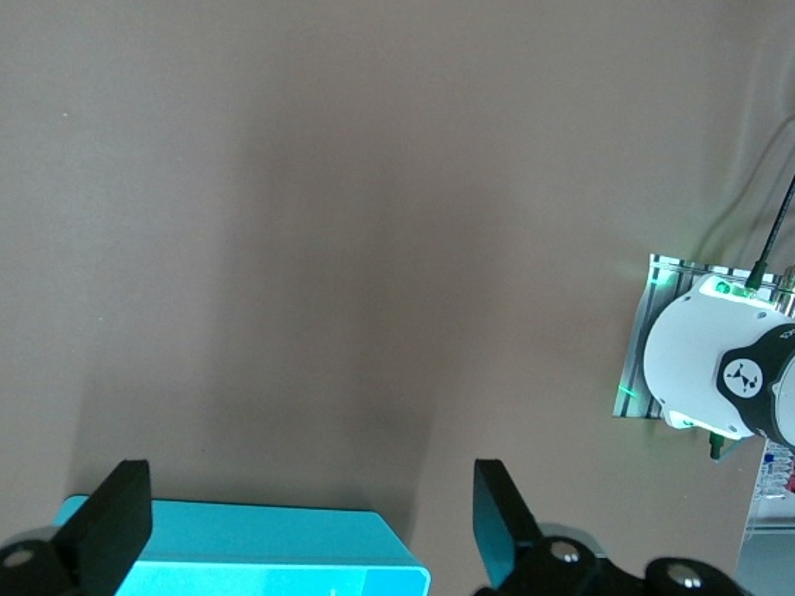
With depth held fixed, what translation aligns the gripper with the teal box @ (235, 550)? No need to be exact. Answer in a sentence.
You point straight at the teal box after moving 8 cm to the left and 20 cm down.
What is the depth gap between the gripper fingertips and the teal box, along the approach direction only? No need to be exact. Answer in a sentence.
The axial distance from the jaws to the teal box is 27 cm.
